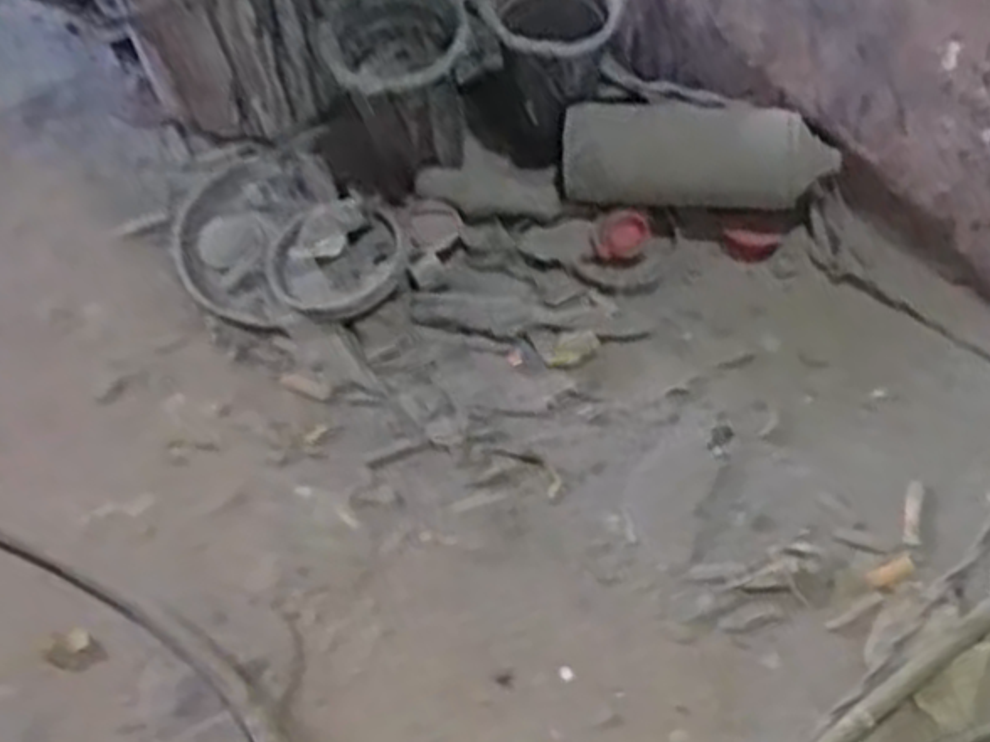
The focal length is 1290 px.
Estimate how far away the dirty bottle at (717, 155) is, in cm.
89.9
